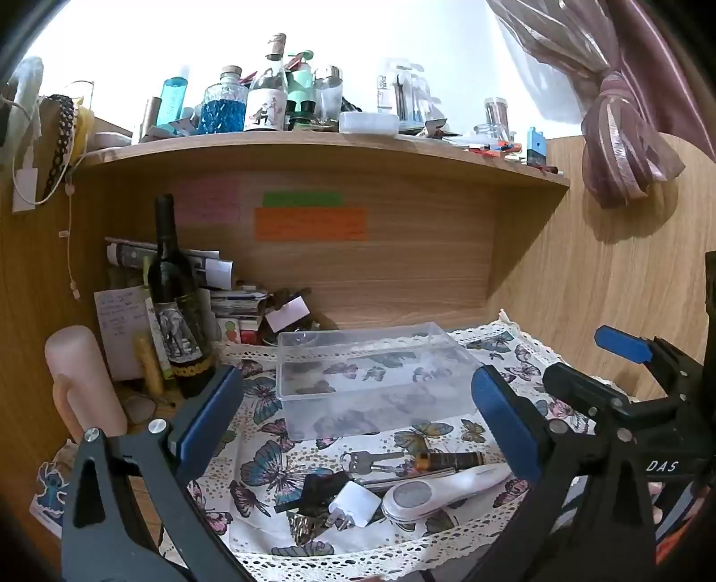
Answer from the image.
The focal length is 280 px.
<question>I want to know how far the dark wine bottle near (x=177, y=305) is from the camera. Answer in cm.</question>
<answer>29.0</answer>
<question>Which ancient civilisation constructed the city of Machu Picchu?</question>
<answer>Machu Picchu was constructed by the Inca civilisation.</answer>
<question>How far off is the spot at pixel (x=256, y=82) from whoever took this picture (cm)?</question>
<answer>25.4</answer>
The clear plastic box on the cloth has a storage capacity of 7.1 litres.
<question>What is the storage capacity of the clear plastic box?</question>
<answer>The storage capacity of the clear plastic box is 7.1 litres.</answer>
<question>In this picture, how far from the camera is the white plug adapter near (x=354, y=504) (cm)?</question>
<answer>18.1</answer>
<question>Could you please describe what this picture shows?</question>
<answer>The picture shows a wooden desk nook with a clear plastic box and assorted small items on a butterfly-patterned cloth, a dark bottle to the left, a curved shelf of bottles and containers above, and black robotic gripper parts with blue pads in the foreground.</answer>
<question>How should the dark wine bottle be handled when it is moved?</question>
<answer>Grip it firmly and keep it upright.</answer>
